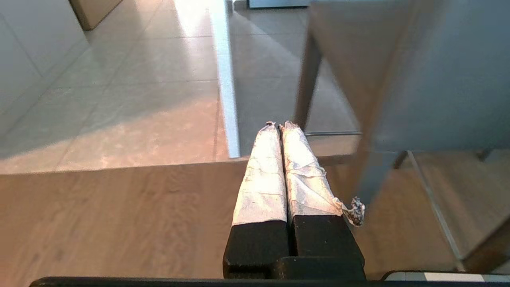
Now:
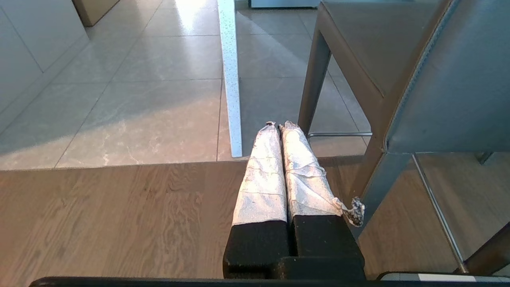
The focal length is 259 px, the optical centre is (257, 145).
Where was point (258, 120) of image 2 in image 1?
[255, 120]
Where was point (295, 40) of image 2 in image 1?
[293, 39]
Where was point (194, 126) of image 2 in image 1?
[192, 127]
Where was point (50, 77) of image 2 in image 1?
[49, 81]
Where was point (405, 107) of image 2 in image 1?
[387, 105]
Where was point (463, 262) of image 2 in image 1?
[462, 260]
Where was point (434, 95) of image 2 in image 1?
[414, 92]
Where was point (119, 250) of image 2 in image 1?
[117, 252]
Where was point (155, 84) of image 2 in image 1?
[153, 86]
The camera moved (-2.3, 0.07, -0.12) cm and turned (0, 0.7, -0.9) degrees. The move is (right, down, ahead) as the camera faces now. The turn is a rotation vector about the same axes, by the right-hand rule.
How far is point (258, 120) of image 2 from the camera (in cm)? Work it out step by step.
Same point in image 1: (255, 120)
Lens distortion: small
Corrected for the turn = (255, 120) rotated by (0, -0.7, 0.9) degrees = (252, 120)
Disparity in x = 252 - 258 = -6 px, too small to triangulate
Estimated depth ≈ 120.9 cm
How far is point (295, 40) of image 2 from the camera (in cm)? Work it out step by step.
Same point in image 1: (293, 39)
Lens distortion: small
Corrected for the turn = (293, 39) rotated by (0, -0.7, 0.9) degrees = (291, 40)
Disparity in x = 291 - 295 = -4 px, too small to triangulate
Estimated depth ≈ 184.9 cm
